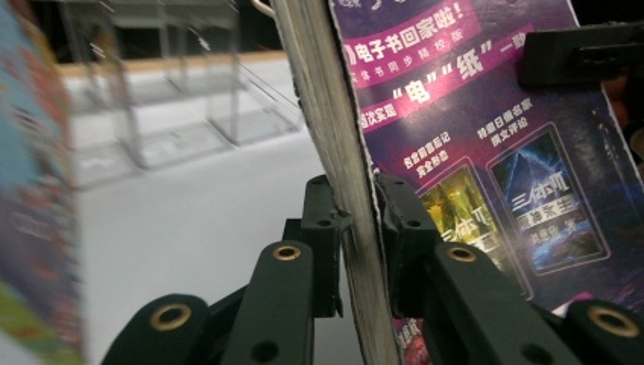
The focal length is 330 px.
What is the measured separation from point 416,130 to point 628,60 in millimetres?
98

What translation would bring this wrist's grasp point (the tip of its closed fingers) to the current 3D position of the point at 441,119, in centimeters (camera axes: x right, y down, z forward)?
(4.4, -3.7, 3.7)

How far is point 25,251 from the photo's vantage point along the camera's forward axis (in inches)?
5.04

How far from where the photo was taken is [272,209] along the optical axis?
253 mm

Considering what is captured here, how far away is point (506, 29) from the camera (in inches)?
6.39

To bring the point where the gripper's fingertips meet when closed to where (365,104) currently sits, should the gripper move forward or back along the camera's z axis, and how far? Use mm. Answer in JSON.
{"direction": "forward", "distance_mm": 28}

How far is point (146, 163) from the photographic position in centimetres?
26.0

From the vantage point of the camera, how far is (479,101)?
15.5cm

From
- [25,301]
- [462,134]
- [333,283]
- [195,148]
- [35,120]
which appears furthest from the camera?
[195,148]

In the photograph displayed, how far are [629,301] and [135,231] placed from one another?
0.908 ft

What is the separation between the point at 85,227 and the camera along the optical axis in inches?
8.17

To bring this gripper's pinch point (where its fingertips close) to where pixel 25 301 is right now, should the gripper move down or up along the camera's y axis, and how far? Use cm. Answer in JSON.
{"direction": "down", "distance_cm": 3.5}

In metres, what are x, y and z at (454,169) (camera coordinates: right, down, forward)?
(0.060, -0.006, 0.149)

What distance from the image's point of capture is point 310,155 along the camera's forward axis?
317mm

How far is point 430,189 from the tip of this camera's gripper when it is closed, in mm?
49

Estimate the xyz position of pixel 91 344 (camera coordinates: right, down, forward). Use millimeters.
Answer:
(-112, 78, 159)

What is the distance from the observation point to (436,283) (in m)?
0.071

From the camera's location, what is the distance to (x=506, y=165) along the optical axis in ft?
0.508

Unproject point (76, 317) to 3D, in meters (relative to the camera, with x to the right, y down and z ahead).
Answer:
(-0.121, 0.066, 0.160)

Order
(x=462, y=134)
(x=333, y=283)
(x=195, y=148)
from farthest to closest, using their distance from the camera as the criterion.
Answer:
(x=195, y=148)
(x=462, y=134)
(x=333, y=283)

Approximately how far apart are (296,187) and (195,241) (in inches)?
3.71

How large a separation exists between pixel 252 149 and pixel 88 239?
0.481 ft

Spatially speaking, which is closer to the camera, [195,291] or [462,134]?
[462,134]

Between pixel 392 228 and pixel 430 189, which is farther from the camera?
pixel 430 189

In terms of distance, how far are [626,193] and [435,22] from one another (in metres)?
0.128

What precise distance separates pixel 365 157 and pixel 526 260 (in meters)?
0.112

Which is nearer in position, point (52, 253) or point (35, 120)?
point (52, 253)
